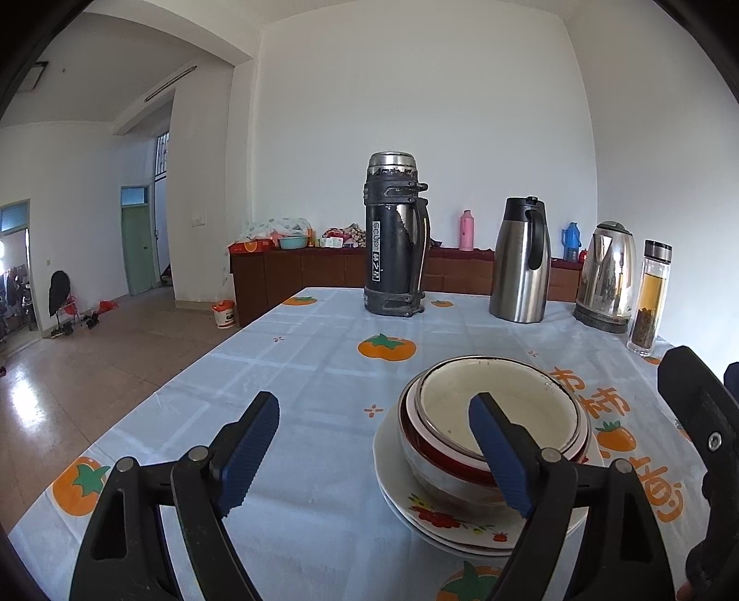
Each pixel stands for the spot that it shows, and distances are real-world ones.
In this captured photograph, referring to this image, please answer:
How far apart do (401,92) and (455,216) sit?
136.4 cm

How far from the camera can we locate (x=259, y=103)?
234.9 cm

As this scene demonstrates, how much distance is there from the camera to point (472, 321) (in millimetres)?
535

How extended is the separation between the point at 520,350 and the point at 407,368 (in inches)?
7.67

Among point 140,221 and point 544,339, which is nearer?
point 544,339

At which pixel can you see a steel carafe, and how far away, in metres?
[523,260], 0.499 metres

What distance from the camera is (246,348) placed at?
425 mm

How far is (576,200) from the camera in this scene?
2.036 meters

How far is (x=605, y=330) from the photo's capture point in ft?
1.563

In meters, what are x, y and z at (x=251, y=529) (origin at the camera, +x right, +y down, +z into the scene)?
(-0.084, 0.146, 0.143)

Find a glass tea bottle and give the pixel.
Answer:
(648,295)

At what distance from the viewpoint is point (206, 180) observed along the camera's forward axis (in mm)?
2745

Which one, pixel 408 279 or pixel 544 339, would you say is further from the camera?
pixel 408 279

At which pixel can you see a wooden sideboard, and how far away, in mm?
[295, 272], 2440 mm

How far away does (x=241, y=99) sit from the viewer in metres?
2.297

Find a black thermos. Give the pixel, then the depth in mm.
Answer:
[395,240], 529 mm

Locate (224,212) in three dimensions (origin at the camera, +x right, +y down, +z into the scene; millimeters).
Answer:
(-1719, -1225, 2816)

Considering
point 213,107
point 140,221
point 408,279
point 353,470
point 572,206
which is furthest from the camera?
point 140,221

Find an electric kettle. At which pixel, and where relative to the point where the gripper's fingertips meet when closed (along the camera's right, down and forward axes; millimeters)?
[604,277], offset (525, -128, 350)

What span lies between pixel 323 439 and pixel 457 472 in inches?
6.28

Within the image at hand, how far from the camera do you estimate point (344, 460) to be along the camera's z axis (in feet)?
0.712

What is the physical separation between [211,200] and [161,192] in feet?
9.928
